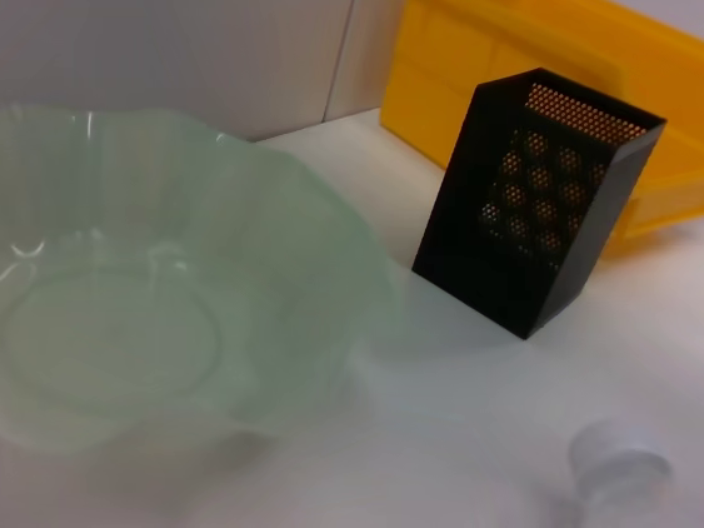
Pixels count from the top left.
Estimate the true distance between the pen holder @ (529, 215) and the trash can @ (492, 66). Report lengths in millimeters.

about 146 millimeters

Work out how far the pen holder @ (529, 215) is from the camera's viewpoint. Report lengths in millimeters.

about 365 millimeters

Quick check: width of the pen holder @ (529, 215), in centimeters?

about 9.3 centimeters

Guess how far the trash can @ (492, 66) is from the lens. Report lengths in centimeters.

about 47.5 centimeters

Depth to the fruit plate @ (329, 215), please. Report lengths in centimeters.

about 35.2 centimeters

